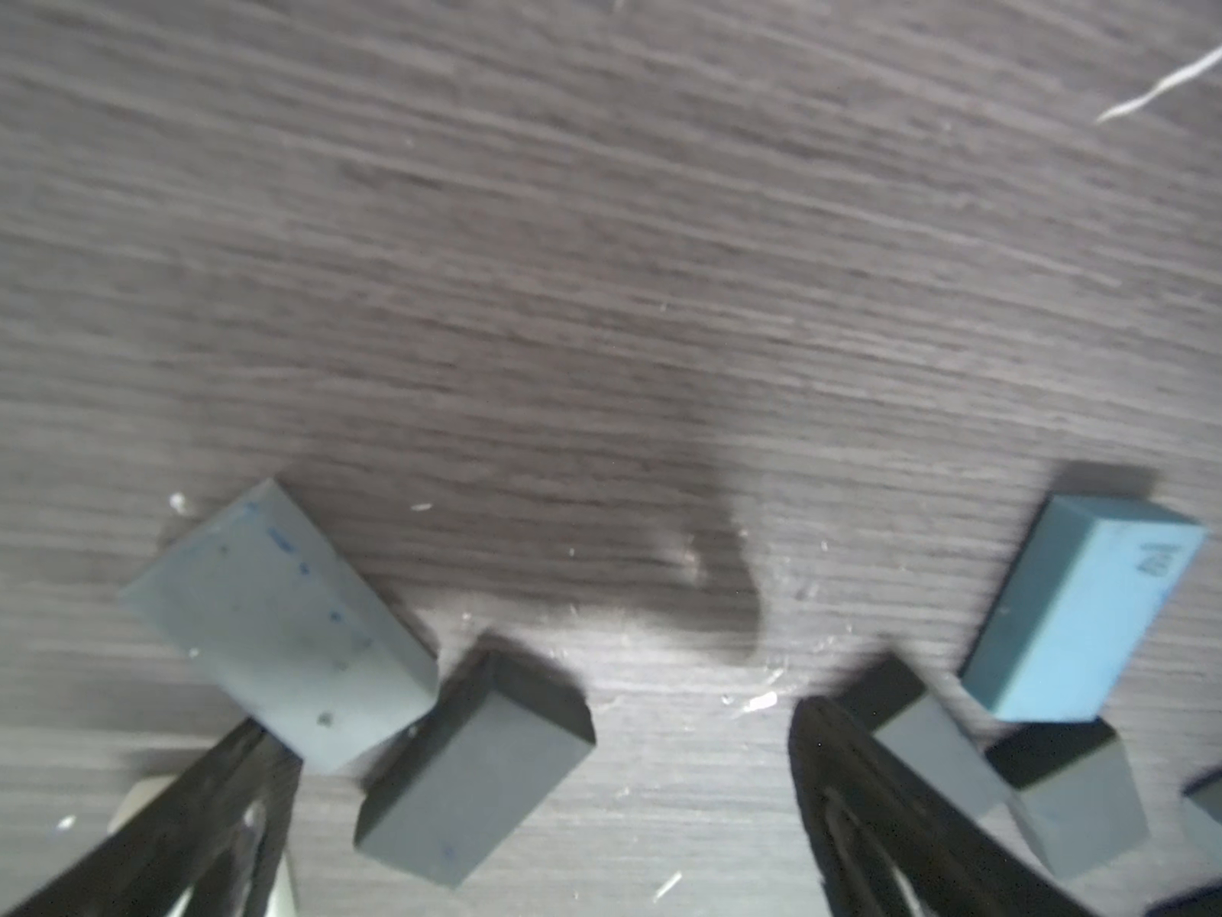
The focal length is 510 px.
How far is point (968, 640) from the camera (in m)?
0.107
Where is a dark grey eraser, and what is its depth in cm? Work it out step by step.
Location: (473, 769)
Opposite edges: (402, 871), (546, 680)
Apparent span = sqrt((546 - 402)^2 + (871 - 680)^2) = 239 px
Real span: about 4.5 cm
Distance = focal length * real span / apparent span = 510 * 4.5 / 239 = 9.6 cm
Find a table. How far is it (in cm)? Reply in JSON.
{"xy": [504, 277], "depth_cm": 7.1}
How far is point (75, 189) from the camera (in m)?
0.062
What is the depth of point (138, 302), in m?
0.067
